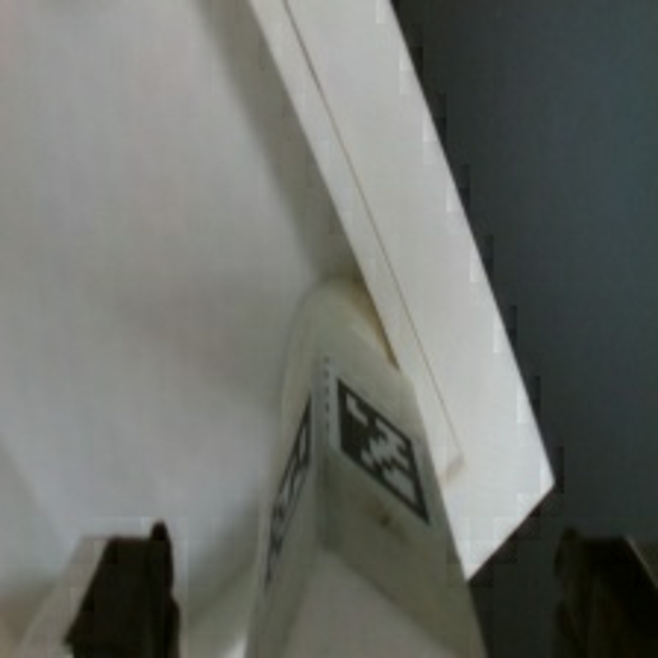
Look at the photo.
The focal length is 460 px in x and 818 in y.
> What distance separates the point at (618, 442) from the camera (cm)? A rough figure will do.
17 cm.
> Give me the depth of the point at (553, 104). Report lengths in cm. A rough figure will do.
14 cm.
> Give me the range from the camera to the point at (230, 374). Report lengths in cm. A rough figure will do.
15 cm.
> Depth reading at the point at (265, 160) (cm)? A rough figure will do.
14 cm.
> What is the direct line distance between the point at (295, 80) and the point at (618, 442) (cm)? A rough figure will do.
14 cm.
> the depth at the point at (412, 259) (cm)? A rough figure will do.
12 cm.
